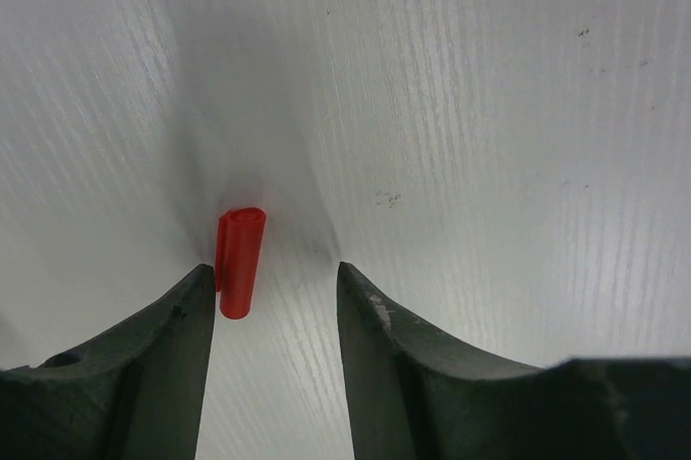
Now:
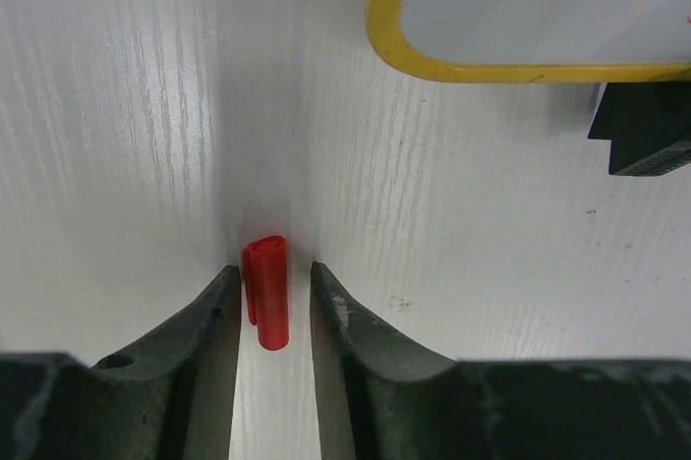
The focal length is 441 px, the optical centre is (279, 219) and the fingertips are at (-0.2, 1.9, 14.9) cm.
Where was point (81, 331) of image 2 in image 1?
[76, 316]
